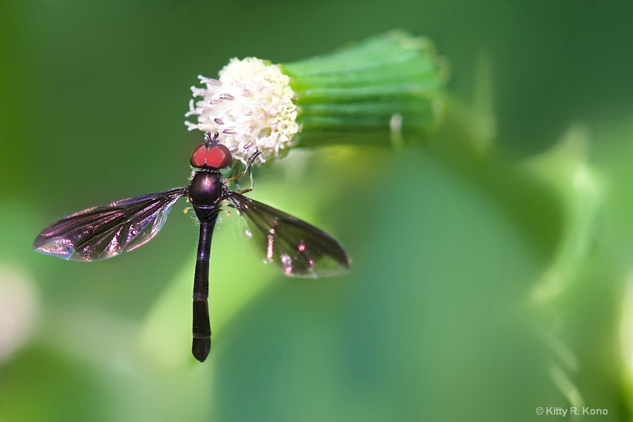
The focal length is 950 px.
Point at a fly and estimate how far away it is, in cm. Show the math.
Location: (208, 203)
Opposite edges: (48, 226), (342, 246)
Size in the image = √((342 - 48)² + (246 - 226)²) = 295 px
Physical size ≈ 1.4 cm
Depth = focal length × physical size / size in the image = 950 × 1.4 / 295 = 4.5 cm
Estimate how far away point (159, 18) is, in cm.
5.8
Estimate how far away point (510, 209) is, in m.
0.04
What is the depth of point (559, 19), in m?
0.04
